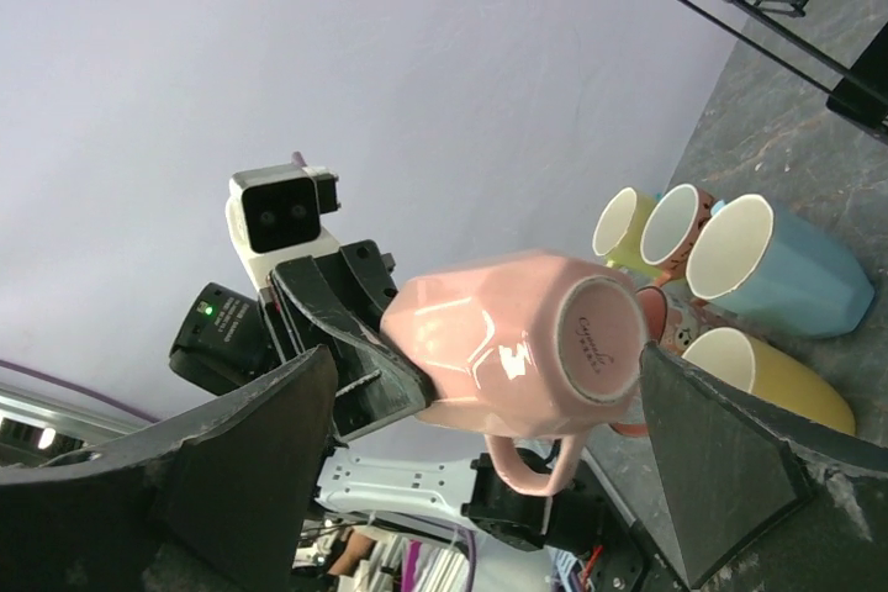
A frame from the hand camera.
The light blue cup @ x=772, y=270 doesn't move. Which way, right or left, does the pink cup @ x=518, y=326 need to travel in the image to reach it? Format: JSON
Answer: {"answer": "right"}
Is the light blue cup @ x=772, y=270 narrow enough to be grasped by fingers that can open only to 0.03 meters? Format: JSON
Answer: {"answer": false}
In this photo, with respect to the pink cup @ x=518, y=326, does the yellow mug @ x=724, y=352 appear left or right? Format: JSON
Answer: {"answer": "right"}
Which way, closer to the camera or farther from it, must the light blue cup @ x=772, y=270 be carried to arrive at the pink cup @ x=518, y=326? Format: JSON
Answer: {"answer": "closer"}
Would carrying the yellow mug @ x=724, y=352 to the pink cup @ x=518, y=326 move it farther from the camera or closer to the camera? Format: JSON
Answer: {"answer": "closer"}
